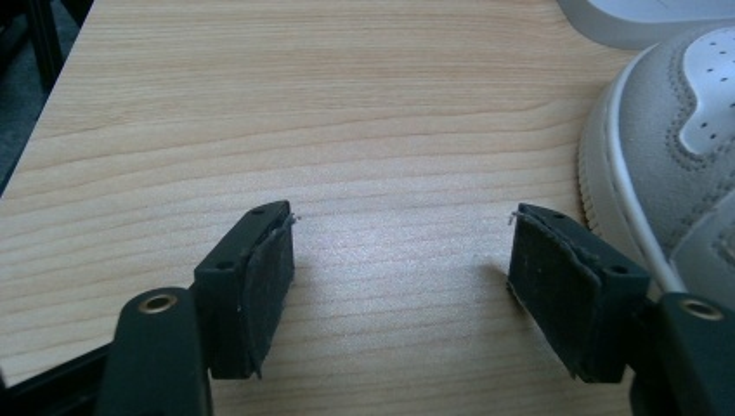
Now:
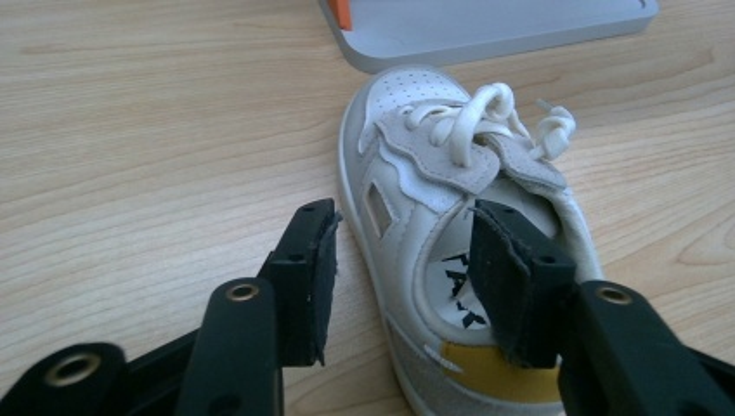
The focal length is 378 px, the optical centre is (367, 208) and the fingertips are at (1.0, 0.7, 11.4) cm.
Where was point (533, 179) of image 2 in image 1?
out of view
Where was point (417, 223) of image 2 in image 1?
out of view
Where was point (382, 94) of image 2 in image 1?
[714, 61]
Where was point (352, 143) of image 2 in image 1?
[656, 134]
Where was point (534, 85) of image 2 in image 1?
out of view
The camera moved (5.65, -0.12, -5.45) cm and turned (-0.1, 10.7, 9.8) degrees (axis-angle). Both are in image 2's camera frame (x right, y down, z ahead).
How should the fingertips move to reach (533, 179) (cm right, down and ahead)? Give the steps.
Same point in image 1: out of view, so can't triangulate
Depth ≈ 10.0 cm
Right of the camera = (x − centre x) × depth ÷ focal length = (533 − 367) × 10.0 ÷ 378 = 4.4 cm
Down from the camera = (y − centre y) × depth ÷ focal length = (179 − 208) × 10.0 ÷ 378 = -0.8 cm
From the fingertips = (right, down, depth) − fingertips = (4.4, -0.8, 10.0) − (1.0, 0.7, 11.4) = (3.4, -1.5, -1.4) cm
Would closing now pinch that exact spot? no
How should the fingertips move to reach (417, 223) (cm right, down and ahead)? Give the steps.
Same point in image 1: out of view, so can't triangulate
Depth ≈ 9.8 cm
Right of the camera = (x − centre x) × depth ÷ focal length = (417 − 367) × 9.8 ÷ 378 = 1.3 cm
Down from the camera = (y − centre y) × depth ÷ focal length = (223 − 208) × 9.8 ÷ 378 = 0.4 cm
From the fingertips = (right, down, depth) − fingertips = (1.3, 0.4, 9.8) − (1.0, 0.7, 11.4) = (0.3, -0.3, -1.6) cm
Would closing now pinch that exact spot? yes
